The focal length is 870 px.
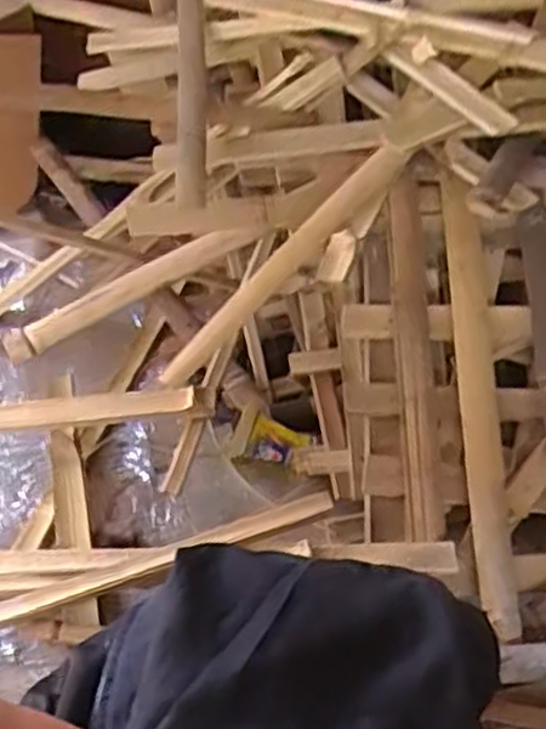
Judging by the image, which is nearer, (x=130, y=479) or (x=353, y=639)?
(x=353, y=639)

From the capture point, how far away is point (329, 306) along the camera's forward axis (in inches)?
37.09

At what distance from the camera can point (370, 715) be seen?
511 millimetres

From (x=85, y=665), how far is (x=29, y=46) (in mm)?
805

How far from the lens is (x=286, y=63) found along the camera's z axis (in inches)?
39.09

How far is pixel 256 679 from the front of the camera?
0.514 meters

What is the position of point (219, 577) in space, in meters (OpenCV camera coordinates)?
(-0.036, 0.142, 0.566)

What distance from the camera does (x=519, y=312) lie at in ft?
2.901

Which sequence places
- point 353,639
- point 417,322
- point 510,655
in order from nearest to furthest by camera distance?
point 353,639, point 510,655, point 417,322

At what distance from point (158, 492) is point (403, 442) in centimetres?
26.6

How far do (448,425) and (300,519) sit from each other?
181 mm

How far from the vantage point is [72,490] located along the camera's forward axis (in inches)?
34.65

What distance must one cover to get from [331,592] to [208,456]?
0.405m

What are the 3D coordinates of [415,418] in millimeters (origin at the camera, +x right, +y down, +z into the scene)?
(138, 54, 841)

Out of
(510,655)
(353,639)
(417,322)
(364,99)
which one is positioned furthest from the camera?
(364,99)

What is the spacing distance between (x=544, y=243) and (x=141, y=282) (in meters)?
0.417

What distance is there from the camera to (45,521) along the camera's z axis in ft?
2.811

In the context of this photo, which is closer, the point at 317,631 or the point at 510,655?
the point at 317,631

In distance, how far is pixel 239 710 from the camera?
0.504 meters

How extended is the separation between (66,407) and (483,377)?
42.2 cm

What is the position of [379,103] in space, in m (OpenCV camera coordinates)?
(0.119, -0.288, 1.017)

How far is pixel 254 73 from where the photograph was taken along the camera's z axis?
3.533 feet

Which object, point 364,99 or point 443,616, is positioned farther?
point 364,99
